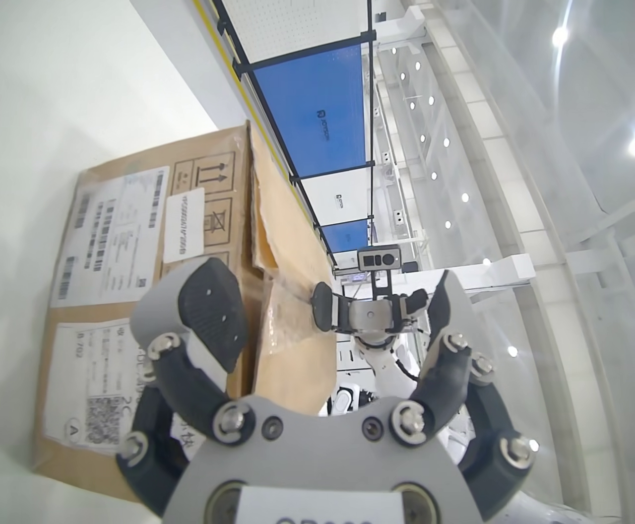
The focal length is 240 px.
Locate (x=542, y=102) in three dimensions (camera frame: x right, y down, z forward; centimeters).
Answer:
(394.5, -287.9, 387.8)

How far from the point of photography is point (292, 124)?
8.036 ft

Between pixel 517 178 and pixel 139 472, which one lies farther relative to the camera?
pixel 517 178

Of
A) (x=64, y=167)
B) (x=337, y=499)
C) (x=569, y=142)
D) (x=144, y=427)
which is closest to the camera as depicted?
(x=337, y=499)

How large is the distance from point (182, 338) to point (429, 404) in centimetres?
7.9

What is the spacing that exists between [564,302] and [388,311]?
217.60 inches

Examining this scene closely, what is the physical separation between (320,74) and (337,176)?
1.26 metres

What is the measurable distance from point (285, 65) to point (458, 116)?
16.932 feet

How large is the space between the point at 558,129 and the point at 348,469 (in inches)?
234.03

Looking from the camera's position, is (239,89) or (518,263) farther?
(518,263)

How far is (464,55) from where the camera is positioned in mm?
5169

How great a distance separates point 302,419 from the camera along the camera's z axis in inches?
2.47

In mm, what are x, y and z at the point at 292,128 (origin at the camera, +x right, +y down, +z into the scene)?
(-326, -1426, 2490)

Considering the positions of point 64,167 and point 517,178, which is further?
point 517,178

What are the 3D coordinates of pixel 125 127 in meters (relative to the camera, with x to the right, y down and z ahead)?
(-0.213, -0.145, 0.242)

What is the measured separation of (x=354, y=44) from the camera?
1796 millimetres

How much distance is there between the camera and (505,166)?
452.6 centimetres

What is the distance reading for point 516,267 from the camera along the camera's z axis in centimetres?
410.4

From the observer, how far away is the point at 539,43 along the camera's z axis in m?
3.54

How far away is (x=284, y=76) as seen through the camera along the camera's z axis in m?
2.01

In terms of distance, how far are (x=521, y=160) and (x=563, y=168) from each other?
0.83 meters

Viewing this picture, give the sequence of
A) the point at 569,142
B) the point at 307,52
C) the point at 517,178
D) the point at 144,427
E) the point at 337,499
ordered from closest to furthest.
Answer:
1. the point at 337,499
2. the point at 144,427
3. the point at 307,52
4. the point at 569,142
5. the point at 517,178

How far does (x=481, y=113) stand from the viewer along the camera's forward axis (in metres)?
4.83
